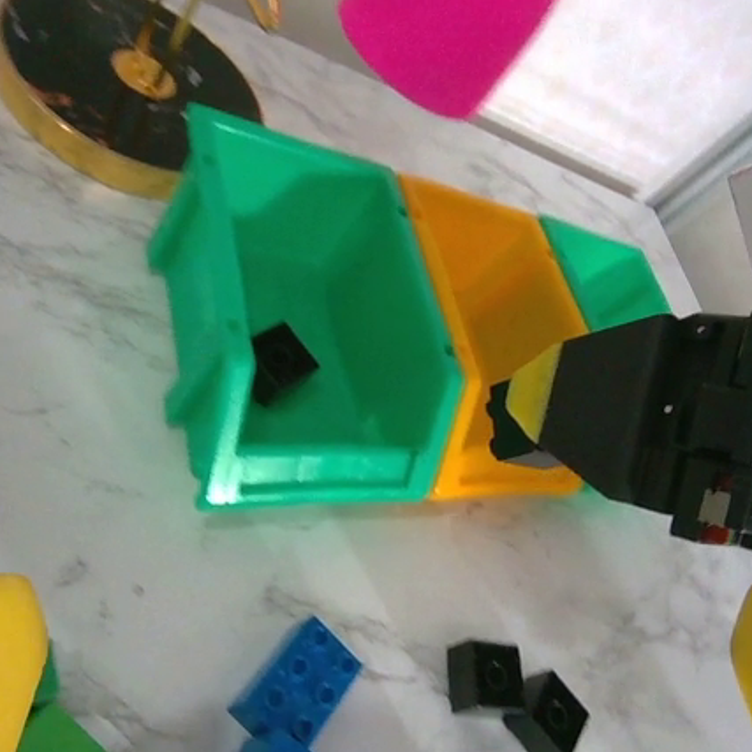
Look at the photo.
**Which of the blue brick located at (291,698) or the green bin located at (284,228) would a compact lightbox less easily hold for photographing?**
The green bin.

**Going by the picture, should the orange bin located at (499,280) be shifted right or left to make it less off-centre?**
Left.

